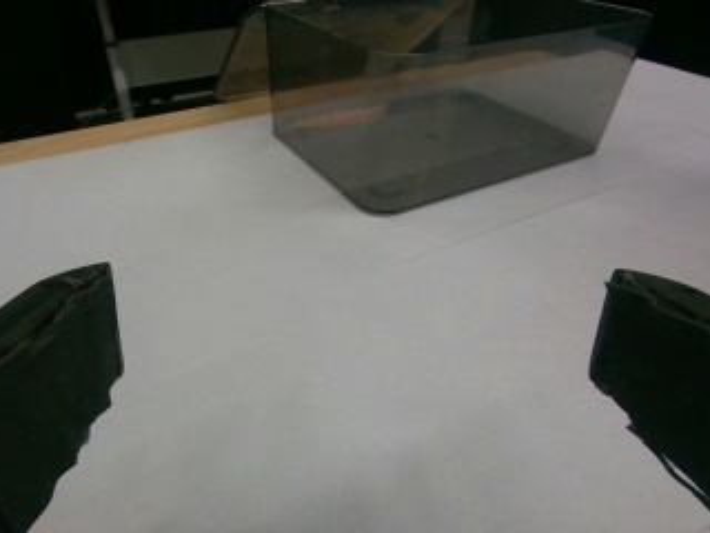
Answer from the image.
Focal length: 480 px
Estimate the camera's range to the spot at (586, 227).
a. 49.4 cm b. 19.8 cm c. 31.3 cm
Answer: c
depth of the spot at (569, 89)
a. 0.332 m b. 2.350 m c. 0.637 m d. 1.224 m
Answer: a
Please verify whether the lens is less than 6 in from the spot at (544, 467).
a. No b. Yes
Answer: a
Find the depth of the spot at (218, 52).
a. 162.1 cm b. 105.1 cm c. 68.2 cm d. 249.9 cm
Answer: a
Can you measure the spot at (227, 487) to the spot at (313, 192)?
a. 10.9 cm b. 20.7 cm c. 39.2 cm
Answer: b
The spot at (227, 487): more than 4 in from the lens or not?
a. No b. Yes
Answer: b
